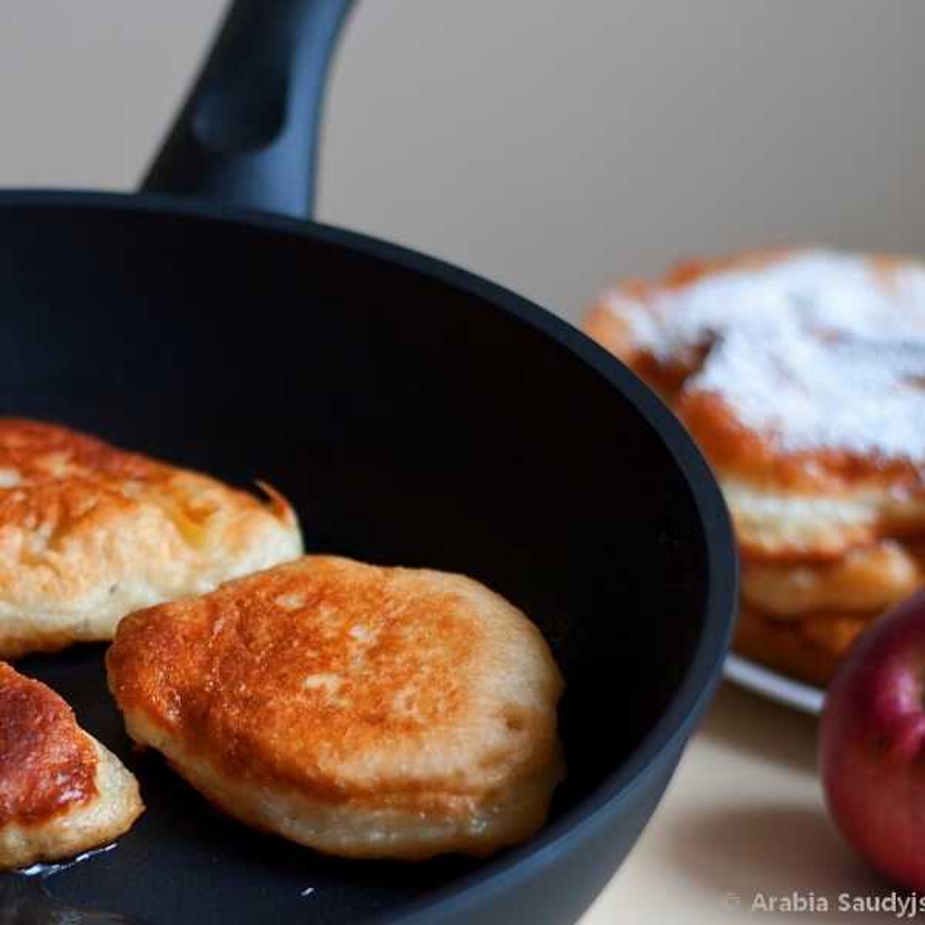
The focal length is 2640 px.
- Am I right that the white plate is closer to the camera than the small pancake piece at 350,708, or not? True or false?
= False
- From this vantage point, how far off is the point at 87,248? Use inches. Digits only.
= 25.5
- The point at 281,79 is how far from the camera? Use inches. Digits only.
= 26.7
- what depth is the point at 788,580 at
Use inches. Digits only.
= 27.6
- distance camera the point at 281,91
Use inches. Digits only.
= 26.7
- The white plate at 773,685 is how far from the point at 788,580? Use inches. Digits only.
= 1.1
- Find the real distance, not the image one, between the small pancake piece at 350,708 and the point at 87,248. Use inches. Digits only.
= 6.6
